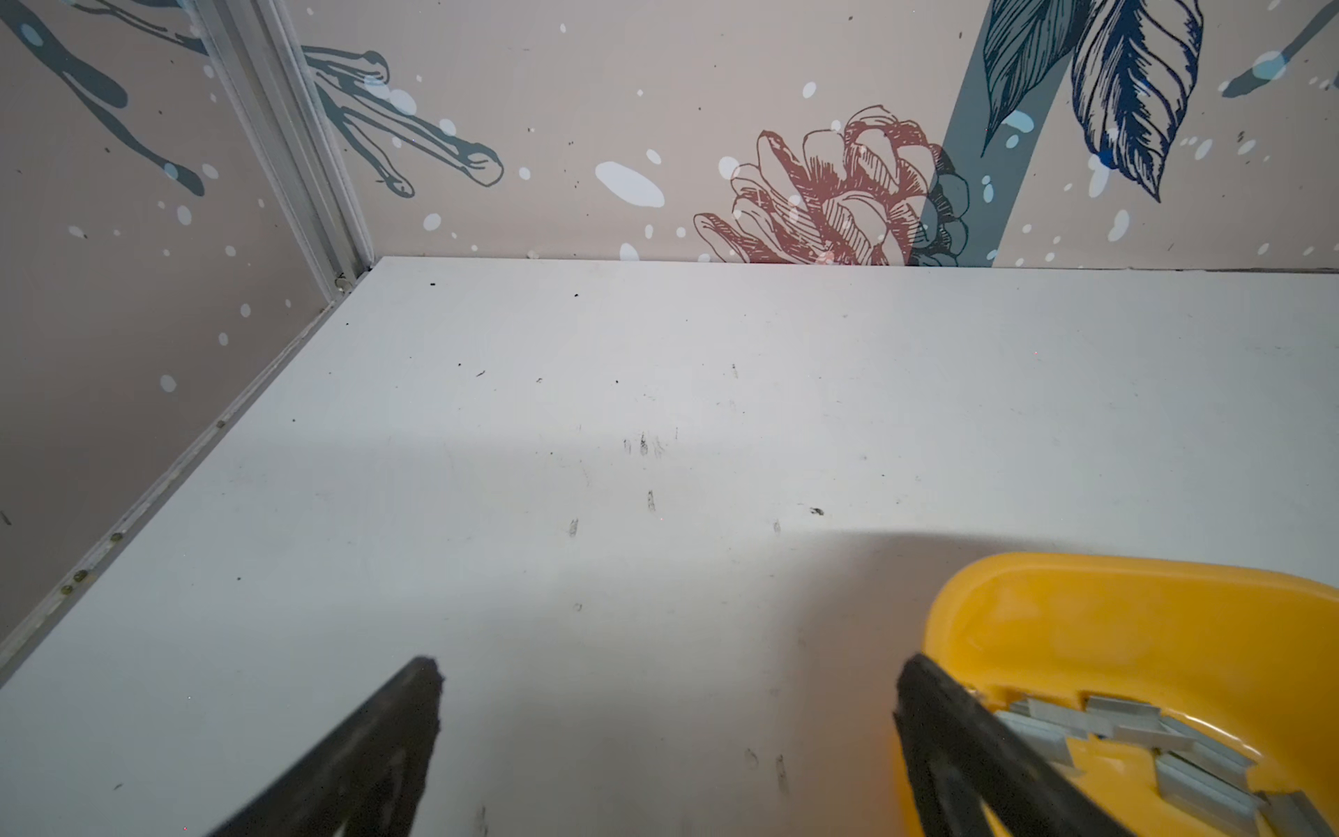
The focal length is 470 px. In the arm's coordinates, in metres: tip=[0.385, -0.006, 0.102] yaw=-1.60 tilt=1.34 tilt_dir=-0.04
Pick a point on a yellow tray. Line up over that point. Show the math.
Yellow tray: at (1215, 643)
Going straight down, the gripper lands at: (656, 806)
Gap right in the image ≈ 0.191 m
Gap up in the image ≈ 0.033 m
Image right, in the arm's axes = (cos(yaw), sin(yaw)) = (cos(-1.60), sin(-1.60)) = (-0.029, -1.000)
Image up, in the arm's axes = (-sin(yaw), cos(yaw)) = (1.000, -0.029)
Move = gap right × image right + gap up × image up = 0.191 × (-0.029, -1.000) + 0.033 × (1.000, -0.029) = (0.027, -0.192) m
New position = tip + move = (0.385, -0.006) + (0.027, -0.192) = (0.412, -0.198) m
Length of the move = √(0.027² + (-0.192)²) = 0.194 m
Already lined up (within 0.02 m)? 0.194 ≥ 0.02, so no
